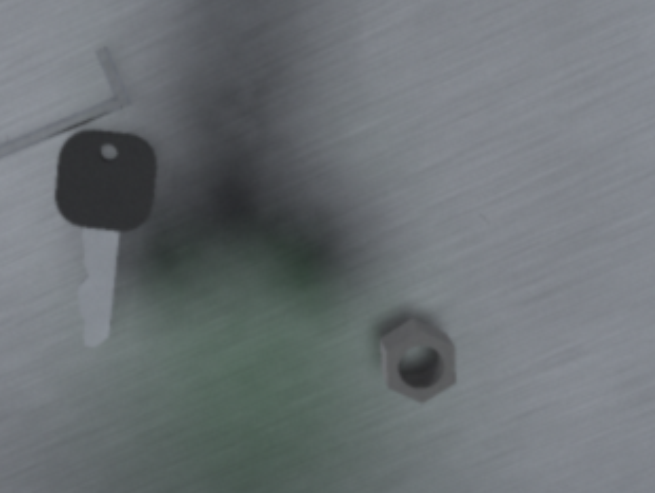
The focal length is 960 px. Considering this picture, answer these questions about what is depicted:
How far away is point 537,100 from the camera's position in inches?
8.98

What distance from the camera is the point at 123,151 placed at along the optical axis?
0.710ft

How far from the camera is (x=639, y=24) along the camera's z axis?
22.6 cm

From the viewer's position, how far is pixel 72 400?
23.6cm

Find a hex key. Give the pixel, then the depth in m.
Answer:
(68, 121), 0.214 m

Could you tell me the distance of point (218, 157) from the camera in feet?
0.731

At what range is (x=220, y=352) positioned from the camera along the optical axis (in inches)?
9.31

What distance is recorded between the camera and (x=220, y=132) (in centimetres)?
22.1

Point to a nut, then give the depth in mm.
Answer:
(425, 379), 240 mm

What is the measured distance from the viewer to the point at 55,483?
0.241m
